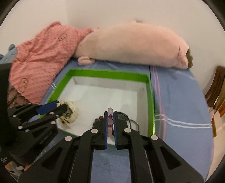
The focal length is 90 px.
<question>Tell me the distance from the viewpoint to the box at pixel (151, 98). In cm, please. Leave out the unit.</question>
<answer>19.3</answer>
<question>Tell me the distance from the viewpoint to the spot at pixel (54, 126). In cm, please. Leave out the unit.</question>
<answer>8.6</answer>
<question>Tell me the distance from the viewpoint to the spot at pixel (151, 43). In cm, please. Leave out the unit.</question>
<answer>30.3</answer>
